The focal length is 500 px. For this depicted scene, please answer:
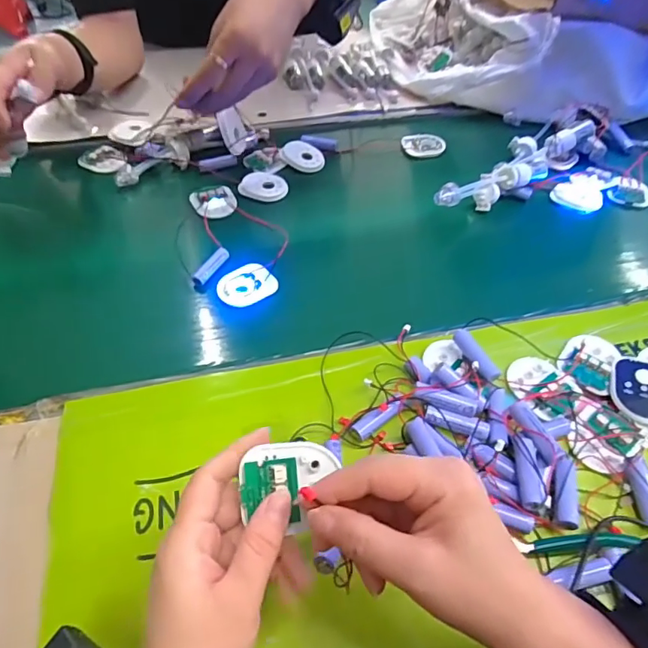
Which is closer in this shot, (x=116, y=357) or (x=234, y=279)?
(x=234, y=279)

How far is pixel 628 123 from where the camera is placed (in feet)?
2.329

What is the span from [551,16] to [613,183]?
25.6 centimetres

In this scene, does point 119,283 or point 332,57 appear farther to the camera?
point 332,57

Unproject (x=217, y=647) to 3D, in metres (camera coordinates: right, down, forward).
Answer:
(-0.048, 0.145, 0.225)

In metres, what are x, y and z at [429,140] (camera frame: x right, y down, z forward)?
(0.149, -0.258, 0.708)

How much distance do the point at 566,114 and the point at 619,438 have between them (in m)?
0.547

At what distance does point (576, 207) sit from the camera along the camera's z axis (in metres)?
0.621

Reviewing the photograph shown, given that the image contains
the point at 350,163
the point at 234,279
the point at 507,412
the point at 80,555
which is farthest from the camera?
the point at 350,163

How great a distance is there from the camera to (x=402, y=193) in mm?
899

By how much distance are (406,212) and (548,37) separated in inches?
13.03

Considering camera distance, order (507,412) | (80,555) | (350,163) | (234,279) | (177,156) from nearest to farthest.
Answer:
1. (80,555)
2. (507,412)
3. (234,279)
4. (177,156)
5. (350,163)

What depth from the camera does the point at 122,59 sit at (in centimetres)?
82.0

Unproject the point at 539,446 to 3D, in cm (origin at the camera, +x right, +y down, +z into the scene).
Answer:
(15.7, 9.0, 36.7)

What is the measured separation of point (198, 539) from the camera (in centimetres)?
24.8

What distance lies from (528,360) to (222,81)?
0.404 meters

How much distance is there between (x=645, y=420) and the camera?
39.5 cm

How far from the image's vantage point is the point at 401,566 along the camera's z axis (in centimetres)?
22.4

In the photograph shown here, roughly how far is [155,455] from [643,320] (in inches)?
17.79

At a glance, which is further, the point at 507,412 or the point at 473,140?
the point at 473,140

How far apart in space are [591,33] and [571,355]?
0.588m

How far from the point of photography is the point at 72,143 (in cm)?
67.4

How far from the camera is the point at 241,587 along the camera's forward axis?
0.772ft
